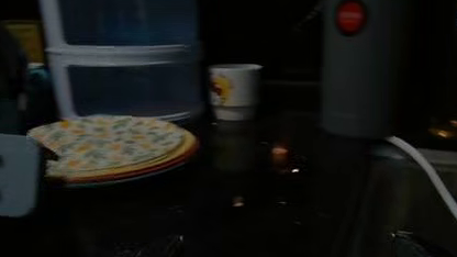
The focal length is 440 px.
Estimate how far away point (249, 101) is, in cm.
70.2
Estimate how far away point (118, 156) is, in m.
0.459
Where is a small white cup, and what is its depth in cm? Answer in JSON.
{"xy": [234, 90], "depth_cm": 68.6}
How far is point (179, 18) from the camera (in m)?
0.663
